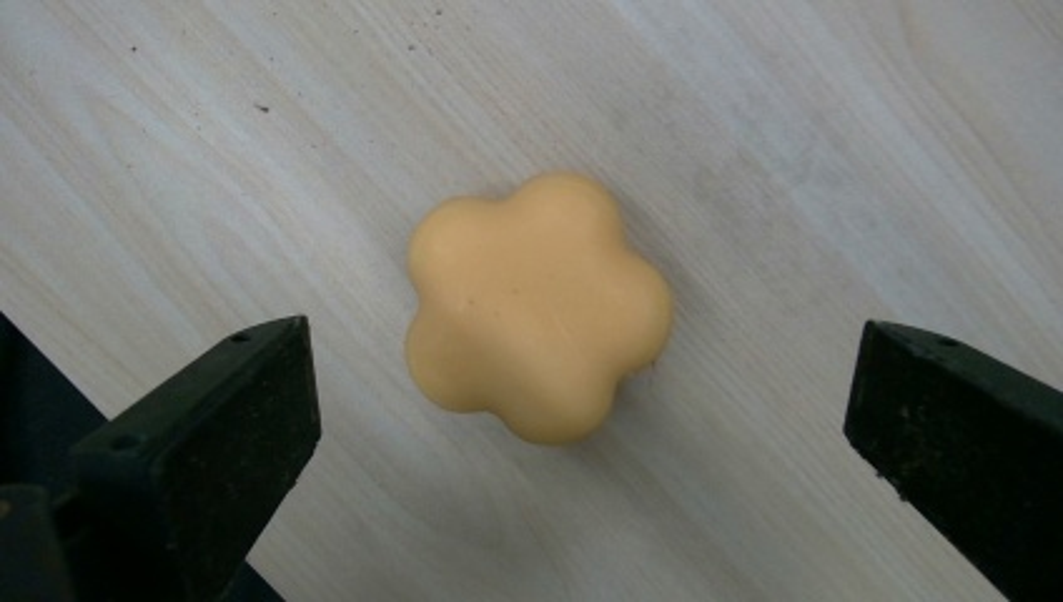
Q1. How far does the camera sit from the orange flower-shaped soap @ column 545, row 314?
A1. Somewhere near 120 mm.

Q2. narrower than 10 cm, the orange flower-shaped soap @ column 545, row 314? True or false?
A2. True

